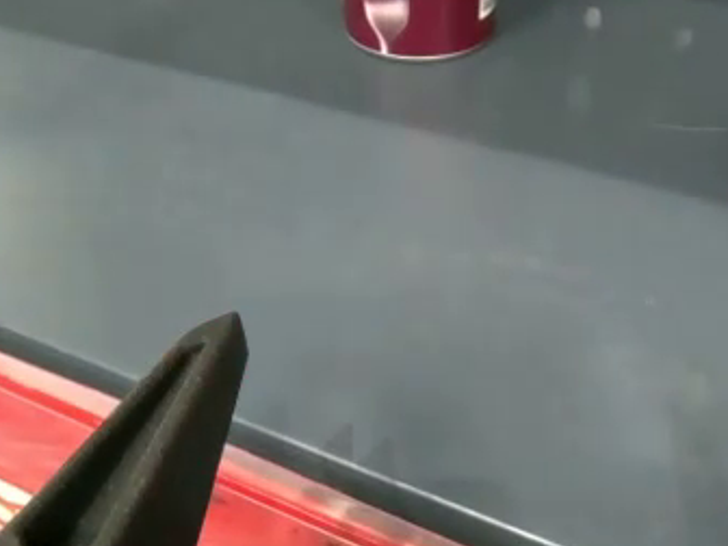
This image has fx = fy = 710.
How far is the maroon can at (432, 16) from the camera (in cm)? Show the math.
Real size ≈ 6.0 cm
Opposite edges: (343, 16), (490, 16)
Apparent size = 490 − 343 = 147 px
Depth = focal length × real size / apparent size = 710 × 6.0 / 147 = 29.0 cm
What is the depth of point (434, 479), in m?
0.168
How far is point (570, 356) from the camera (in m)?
0.190
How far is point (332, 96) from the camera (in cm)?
27.0
